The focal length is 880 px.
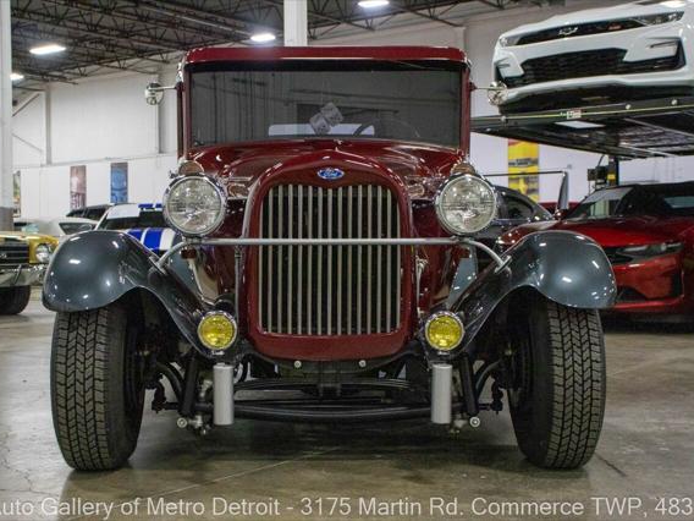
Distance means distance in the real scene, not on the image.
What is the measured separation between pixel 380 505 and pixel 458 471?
1.75 feet

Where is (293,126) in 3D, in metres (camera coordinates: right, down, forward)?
(-0.25, -0.64, 4.18)

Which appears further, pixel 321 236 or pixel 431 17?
pixel 431 17

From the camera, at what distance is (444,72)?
170 inches

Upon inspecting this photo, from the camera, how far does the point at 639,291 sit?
7.80 m

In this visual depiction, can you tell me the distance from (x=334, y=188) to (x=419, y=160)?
0.84 m

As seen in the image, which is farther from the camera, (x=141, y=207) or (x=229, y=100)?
(x=141, y=207)

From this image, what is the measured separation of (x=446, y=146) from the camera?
14.0 feet

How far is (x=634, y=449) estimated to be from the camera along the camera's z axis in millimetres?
3828

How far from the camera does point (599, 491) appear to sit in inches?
126

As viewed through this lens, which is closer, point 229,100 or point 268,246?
point 268,246

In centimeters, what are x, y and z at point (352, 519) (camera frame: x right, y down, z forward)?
(2, 85, 289)

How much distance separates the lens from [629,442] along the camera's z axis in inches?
156

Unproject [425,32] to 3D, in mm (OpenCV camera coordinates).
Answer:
(2037, -5895, 22850)

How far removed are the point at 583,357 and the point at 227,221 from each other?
156 cm

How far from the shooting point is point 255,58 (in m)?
4.23

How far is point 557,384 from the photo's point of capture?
3269mm

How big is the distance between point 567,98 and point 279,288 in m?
5.19

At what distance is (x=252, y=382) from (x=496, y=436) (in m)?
1.27

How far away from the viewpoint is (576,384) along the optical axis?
3.26 metres

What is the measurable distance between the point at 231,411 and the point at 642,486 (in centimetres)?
154

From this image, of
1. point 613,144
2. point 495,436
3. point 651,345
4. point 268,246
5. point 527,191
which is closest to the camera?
point 268,246

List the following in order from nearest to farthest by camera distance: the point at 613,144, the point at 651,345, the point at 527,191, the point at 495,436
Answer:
the point at 495,436 → the point at 651,345 → the point at 613,144 → the point at 527,191
